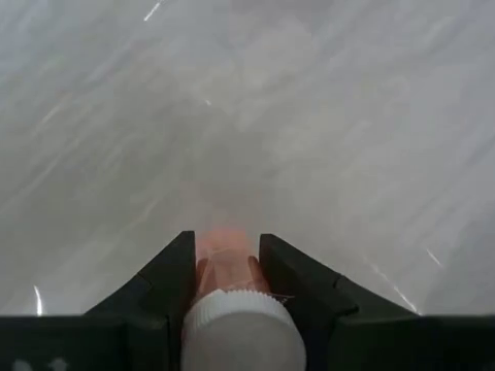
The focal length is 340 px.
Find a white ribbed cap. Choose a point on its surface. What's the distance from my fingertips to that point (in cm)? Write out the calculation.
Where the fingertips would meet: at (229, 246), depth ≈ 11.0 cm
White ribbed cap: at (242, 338), depth ≈ 6.8 cm
Ahead = object depth - fingertip depth = 6.8 - 11.0 = -4.2 cm
Right of the fingertips ≈ -0.1 cm
Down from the fingertips ≈ 1.1 cm
Total distance = √(ahead² + right² + down²) = √((-4.2)² + (-0.1)² + 1.1²) = 4.3 cm
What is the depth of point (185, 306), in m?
0.073
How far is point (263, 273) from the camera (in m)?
0.096
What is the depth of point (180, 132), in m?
0.140
